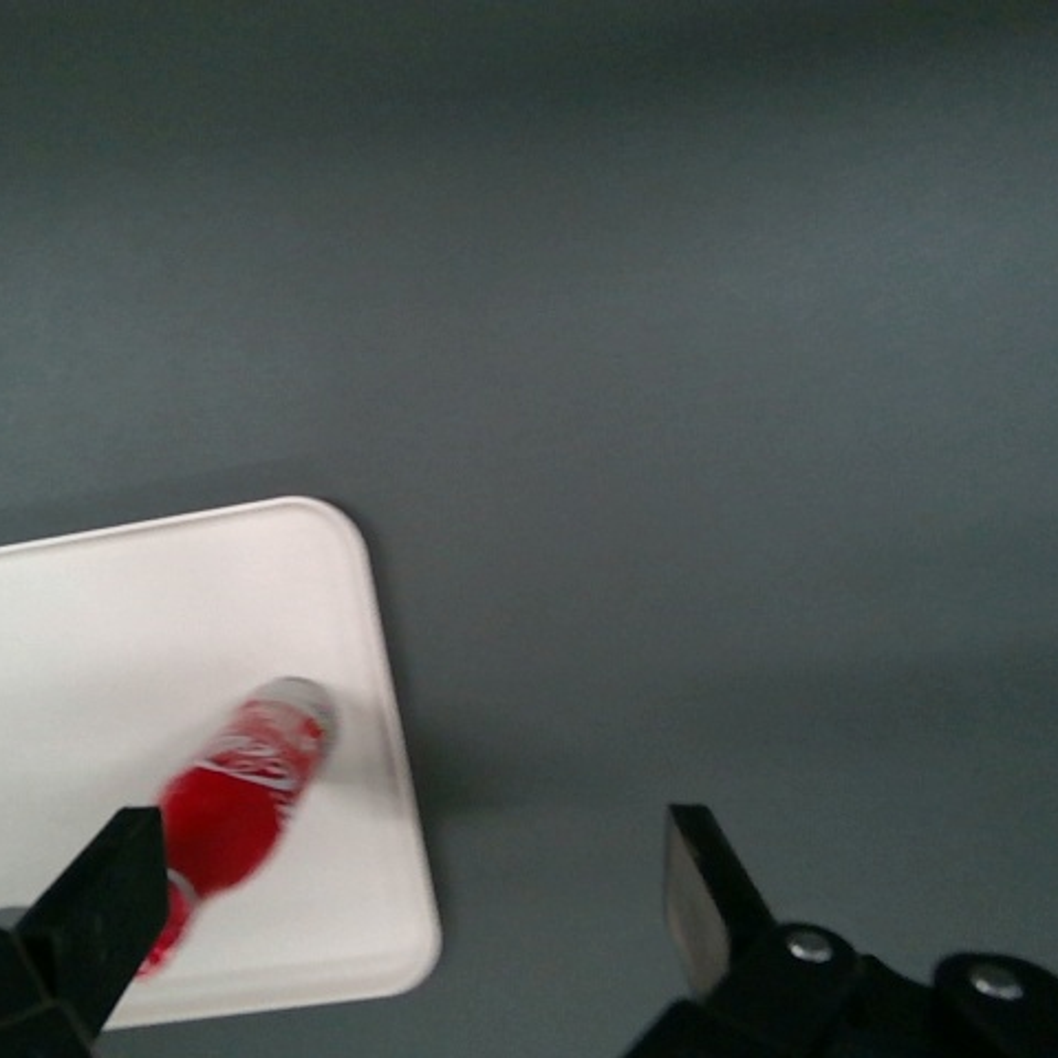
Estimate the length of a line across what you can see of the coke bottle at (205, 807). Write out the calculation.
Actual size ≈ 4.4 cm
Endpoints: (175, 779), (262, 860)
Apparent size = √((262 − 175)² + (860 − 779)²) = 119 px
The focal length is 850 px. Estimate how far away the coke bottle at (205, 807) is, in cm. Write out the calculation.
Distance = focal length × actual size ÷ apparent size = 850 × 4.4 ÷ 119 = 31.4 cm
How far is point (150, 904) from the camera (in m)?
0.135
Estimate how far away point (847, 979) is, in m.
0.089
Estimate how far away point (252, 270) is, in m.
0.408
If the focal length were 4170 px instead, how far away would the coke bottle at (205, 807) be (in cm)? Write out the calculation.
Distance = focal length × actual size ÷ apparent size = 4170 × 4.4 ÷ 119 = 154.2 cm
